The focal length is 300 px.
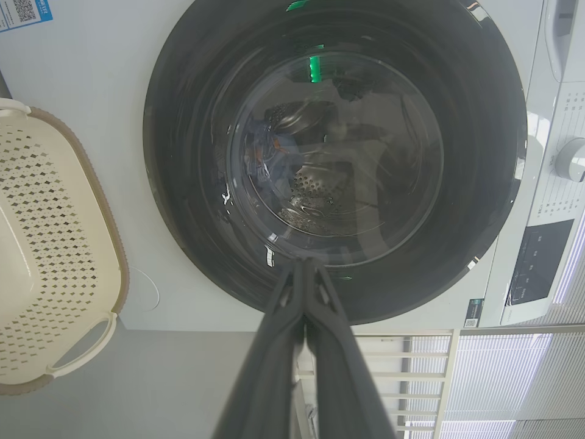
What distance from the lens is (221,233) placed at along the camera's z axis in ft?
1.40

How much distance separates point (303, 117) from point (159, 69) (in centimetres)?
17.8

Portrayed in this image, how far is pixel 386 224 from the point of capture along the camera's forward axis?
418 mm

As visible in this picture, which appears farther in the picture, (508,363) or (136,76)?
(508,363)

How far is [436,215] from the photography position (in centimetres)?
38.3

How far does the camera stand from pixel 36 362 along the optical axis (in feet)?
1.15

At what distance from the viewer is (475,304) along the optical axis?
0.46 meters

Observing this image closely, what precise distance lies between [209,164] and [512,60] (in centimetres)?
36.6

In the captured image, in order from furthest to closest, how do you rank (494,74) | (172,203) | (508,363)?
(508,363), (172,203), (494,74)

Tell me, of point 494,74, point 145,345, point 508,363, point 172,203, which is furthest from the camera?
point 508,363

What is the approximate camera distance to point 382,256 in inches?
16.71

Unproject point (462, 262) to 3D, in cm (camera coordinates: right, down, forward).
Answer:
(22.8, 5.8, 38.0)

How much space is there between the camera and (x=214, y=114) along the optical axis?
368 millimetres

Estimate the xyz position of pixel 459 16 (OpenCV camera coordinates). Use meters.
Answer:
(0.166, -0.202, 0.271)

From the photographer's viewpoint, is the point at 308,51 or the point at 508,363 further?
the point at 508,363

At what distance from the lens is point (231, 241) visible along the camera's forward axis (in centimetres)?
43.2

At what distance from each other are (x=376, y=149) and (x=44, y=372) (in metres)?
0.48

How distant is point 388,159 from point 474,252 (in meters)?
0.17

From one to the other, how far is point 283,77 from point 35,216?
15.76 inches

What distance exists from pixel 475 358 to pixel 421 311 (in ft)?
4.26

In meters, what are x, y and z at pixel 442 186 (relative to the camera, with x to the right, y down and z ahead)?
(0.196, -0.043, 0.369)

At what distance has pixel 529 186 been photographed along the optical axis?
1.182ft

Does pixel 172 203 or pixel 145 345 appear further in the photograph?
pixel 145 345
